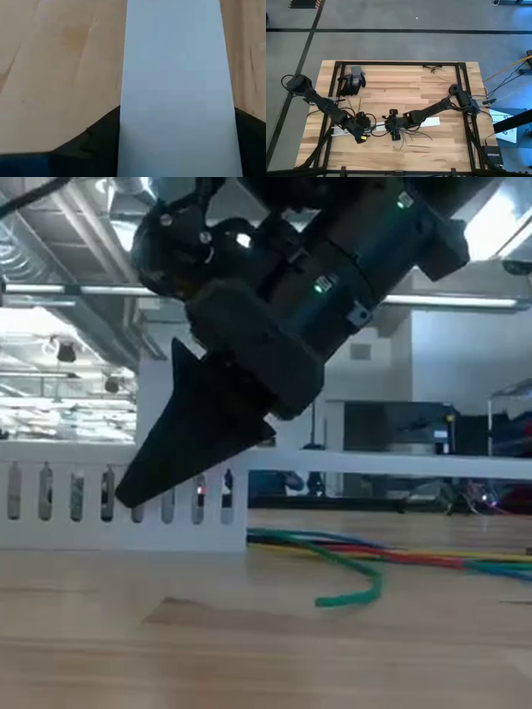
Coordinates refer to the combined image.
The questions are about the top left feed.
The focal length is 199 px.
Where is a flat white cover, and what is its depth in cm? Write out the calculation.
Location: (175, 89)
Edge pixels: (122, 82), (231, 82)
Size in pixels = 231 - 122 = 109 px
Actual size ≈ 4.7 cm
Depth = focal length × actual size / size in pixels = 199 × 4.7 / 109 = 8.6 cm
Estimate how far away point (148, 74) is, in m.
0.087
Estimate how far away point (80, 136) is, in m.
0.069
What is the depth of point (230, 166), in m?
0.075
